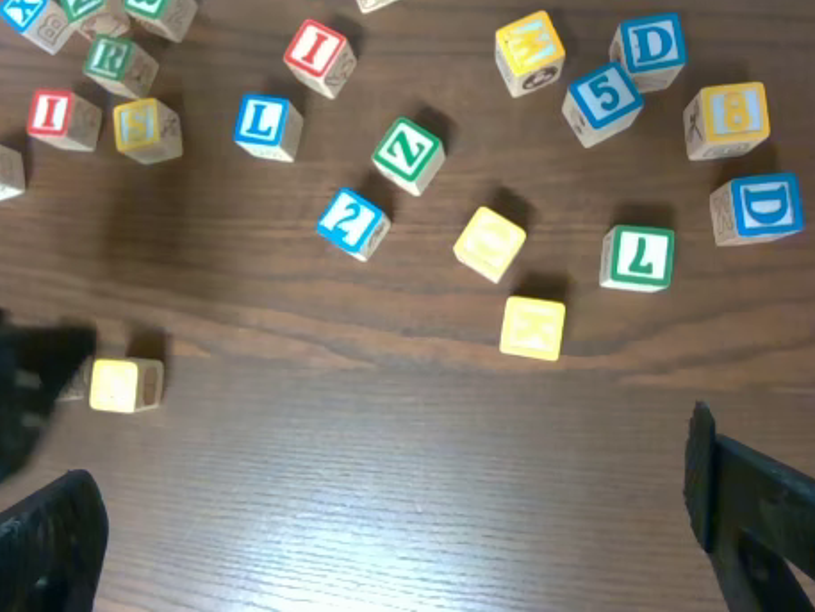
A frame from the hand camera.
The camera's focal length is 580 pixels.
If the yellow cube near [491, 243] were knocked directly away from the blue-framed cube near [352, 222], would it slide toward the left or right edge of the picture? right
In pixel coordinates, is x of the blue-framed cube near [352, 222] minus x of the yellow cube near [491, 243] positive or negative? negative
